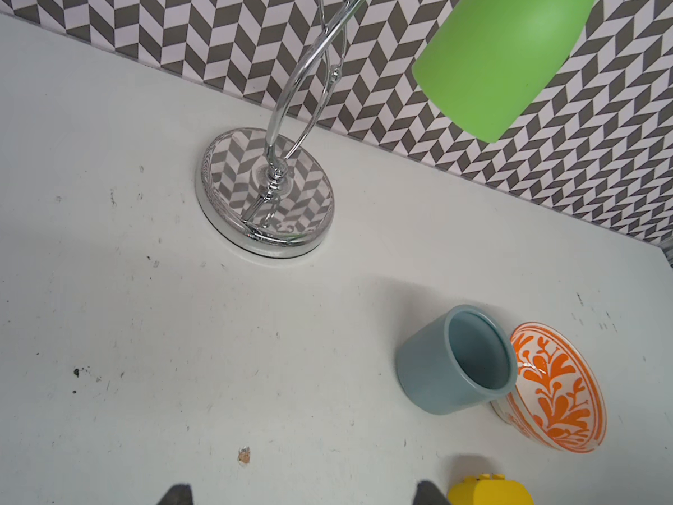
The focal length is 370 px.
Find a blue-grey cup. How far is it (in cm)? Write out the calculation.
Position in the image: (436, 371)
Edge pixels: (409, 397), (504, 334)
Size in pixels = √((504 − 409)² + (397 − 334)²) = 114 px
True size ≈ 9.7 cm
Depth = focal length × true size / size in pixels = 370 × 9.7 / 114 = 31.5 cm
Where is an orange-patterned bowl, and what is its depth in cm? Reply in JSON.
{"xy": [556, 408], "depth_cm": 38.5}
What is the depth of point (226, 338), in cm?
31.4
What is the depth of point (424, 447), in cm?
33.6
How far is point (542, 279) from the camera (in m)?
0.522
